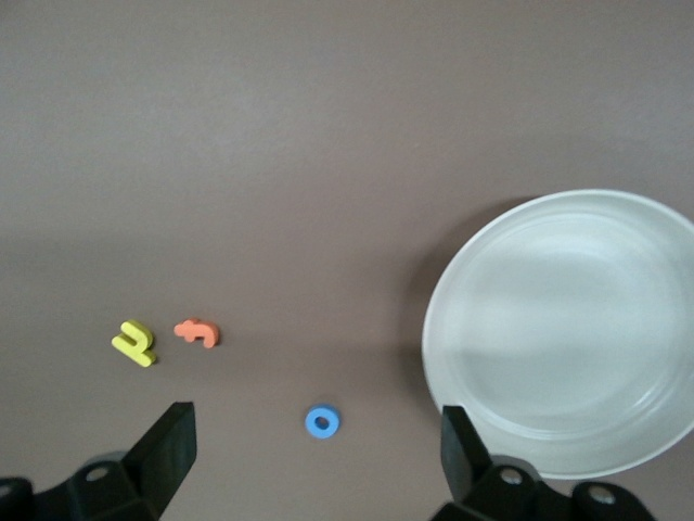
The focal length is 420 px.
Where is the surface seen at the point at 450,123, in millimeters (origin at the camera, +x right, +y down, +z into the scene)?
(67, -92, 277)

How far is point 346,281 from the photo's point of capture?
0.301m

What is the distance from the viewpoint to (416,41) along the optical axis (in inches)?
10.63

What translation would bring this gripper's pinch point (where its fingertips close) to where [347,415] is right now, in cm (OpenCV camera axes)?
(0.9, 5.7, 15.6)

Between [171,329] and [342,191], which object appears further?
[171,329]

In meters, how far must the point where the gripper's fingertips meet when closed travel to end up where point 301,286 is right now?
0.149

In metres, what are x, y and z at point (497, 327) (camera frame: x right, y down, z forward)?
(0.104, 0.046, 0.294)

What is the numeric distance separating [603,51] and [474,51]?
8.0cm

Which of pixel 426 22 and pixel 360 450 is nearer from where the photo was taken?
pixel 426 22

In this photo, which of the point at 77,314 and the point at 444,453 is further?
the point at 77,314

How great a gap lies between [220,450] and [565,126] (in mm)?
347

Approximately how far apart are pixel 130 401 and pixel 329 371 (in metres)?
0.162

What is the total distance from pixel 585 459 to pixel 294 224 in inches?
10.48

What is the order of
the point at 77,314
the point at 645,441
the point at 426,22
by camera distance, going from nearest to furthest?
the point at 426,22
the point at 645,441
the point at 77,314

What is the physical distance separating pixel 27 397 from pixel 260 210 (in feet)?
0.822

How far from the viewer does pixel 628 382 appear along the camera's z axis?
29.4 centimetres

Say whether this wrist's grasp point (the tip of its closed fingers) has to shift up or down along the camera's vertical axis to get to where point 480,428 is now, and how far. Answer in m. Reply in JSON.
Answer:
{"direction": "down", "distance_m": 0.059}

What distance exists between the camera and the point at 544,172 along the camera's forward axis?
0.912 feet

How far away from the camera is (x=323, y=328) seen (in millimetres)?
309

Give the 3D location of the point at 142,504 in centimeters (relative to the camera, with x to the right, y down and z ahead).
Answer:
(-4.5, 5.3, 9.1)

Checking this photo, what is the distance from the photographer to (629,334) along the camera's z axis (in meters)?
0.289

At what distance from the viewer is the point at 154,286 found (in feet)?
1.025

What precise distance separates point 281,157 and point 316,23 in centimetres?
9.0

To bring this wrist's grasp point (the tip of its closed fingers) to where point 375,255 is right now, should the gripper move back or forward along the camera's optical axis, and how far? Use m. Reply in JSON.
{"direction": "forward", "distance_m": 0.132}

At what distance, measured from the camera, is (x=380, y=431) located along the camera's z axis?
1.048 feet

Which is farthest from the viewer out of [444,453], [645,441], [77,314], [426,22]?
[77,314]

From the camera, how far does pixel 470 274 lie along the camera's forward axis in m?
0.282
